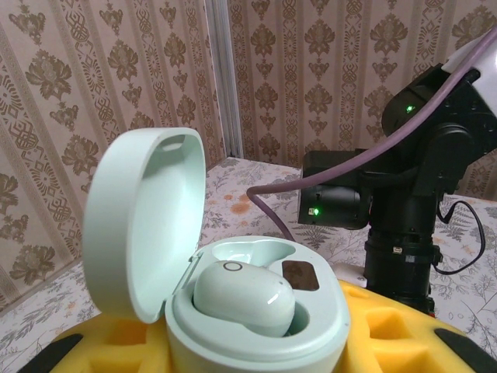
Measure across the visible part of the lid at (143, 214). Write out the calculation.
Actual size ≈ 3.9 cm
Edges: (126, 317), (158, 128)
Size in the image = sqrt((158 - 126)^2 + (317 - 128)^2) = 192 px
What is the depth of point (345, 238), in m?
0.518
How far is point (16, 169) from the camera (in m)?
0.453
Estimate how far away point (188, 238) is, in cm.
9.5
